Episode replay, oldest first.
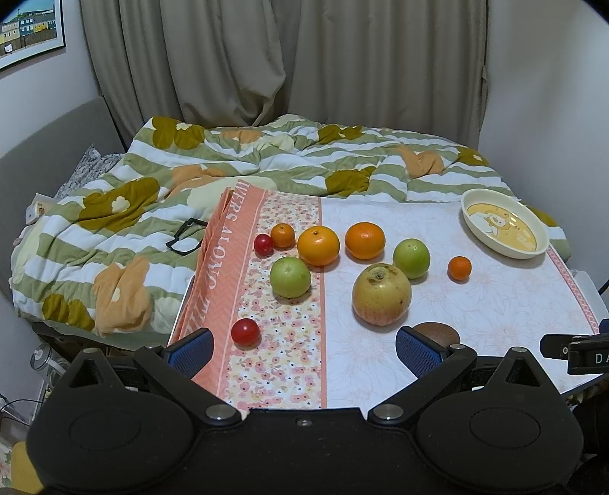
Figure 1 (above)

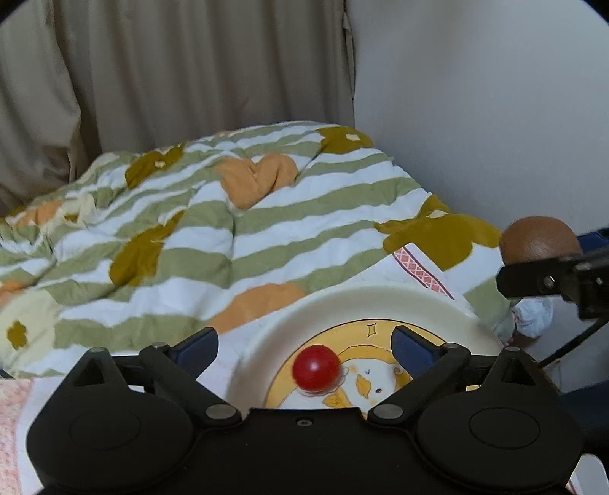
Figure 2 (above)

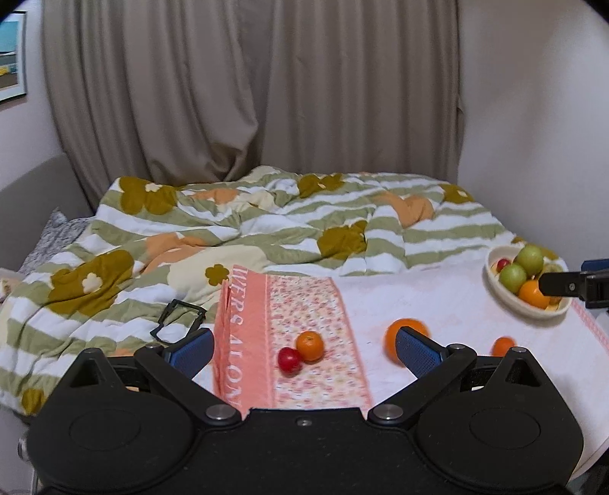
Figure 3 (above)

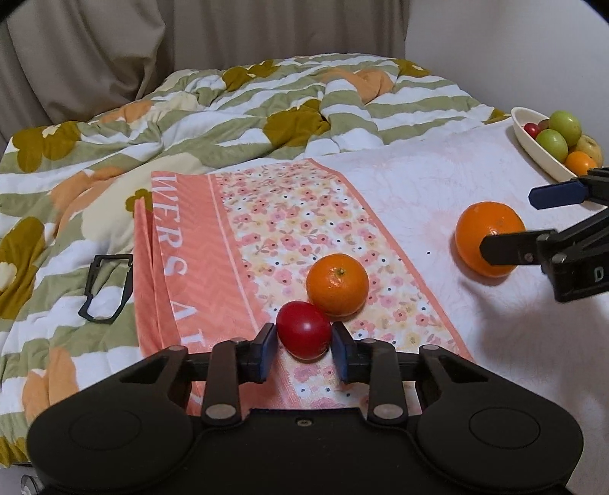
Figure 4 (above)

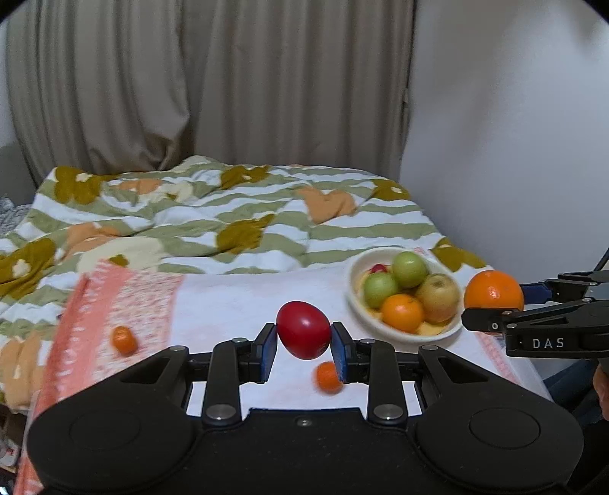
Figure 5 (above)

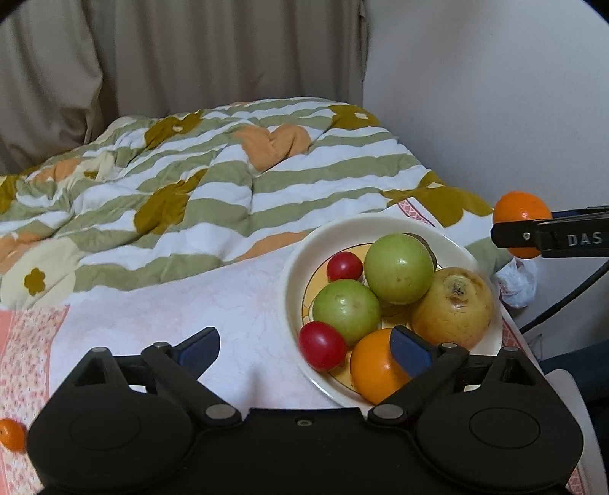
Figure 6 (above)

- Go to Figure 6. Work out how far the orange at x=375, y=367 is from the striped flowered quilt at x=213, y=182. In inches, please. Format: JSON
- {"answer_in": 21.7}
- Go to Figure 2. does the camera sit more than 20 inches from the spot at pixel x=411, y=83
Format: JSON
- {"answer": true}
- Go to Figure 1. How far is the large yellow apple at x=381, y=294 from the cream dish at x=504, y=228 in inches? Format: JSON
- {"answer_in": 14.0}
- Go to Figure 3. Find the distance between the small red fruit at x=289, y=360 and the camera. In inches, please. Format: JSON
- {"answer_in": 12.6}
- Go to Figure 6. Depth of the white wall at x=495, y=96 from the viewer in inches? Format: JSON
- {"answer_in": 21.0}
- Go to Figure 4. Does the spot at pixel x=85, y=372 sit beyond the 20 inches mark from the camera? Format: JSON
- {"answer": false}
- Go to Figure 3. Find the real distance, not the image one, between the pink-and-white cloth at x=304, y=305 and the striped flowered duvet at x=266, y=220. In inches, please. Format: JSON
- {"answer_in": 22.7}
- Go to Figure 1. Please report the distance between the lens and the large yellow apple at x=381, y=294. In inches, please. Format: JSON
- {"answer_in": 11.8}
